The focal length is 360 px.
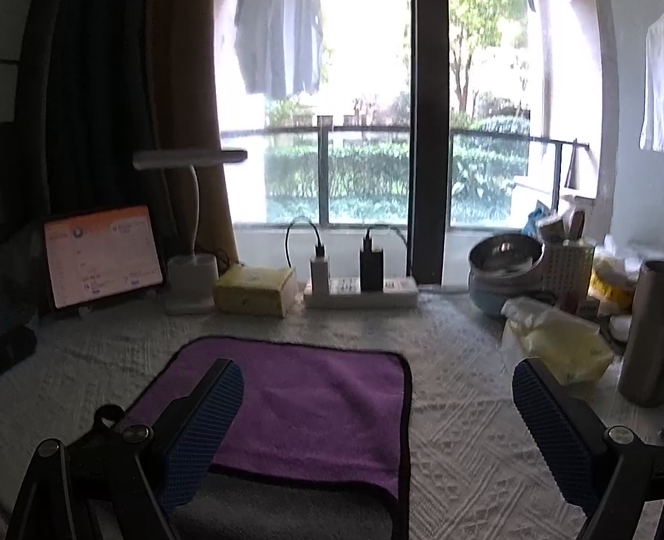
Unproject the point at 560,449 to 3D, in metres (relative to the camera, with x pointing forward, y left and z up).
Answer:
(0.072, -0.059, -0.049)

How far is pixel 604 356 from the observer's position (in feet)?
1.00

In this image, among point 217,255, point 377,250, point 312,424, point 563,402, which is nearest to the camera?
point 563,402

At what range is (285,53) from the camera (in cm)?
72.2

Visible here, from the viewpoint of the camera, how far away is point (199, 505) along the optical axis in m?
0.22

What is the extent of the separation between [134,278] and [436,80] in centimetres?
69.5

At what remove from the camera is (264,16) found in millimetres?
679

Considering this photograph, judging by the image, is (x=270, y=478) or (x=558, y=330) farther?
(x=558, y=330)

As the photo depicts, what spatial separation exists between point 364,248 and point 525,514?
0.45 m

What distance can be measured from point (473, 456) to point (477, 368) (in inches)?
5.75

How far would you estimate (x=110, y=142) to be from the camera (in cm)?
61.9

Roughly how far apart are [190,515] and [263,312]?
1.201 feet

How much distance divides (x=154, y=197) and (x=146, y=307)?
219 millimetres

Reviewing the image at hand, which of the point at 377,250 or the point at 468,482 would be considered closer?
the point at 468,482

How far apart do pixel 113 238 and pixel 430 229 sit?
2.083 feet

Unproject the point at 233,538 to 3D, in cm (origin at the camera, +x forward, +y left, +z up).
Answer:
(19.3, 7.7, -18.8)

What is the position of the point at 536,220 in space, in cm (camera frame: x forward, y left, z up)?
(51.9, -33.6, 8.2)

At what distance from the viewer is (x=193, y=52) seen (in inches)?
21.02

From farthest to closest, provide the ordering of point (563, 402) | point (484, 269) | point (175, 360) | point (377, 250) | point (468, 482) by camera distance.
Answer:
point (377, 250) → point (484, 269) → point (175, 360) → point (468, 482) → point (563, 402)

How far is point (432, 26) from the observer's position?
572 millimetres

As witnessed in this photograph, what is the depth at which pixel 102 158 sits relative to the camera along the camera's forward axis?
0.63m

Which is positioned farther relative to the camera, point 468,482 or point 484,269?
point 484,269

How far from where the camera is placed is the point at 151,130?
0.59m
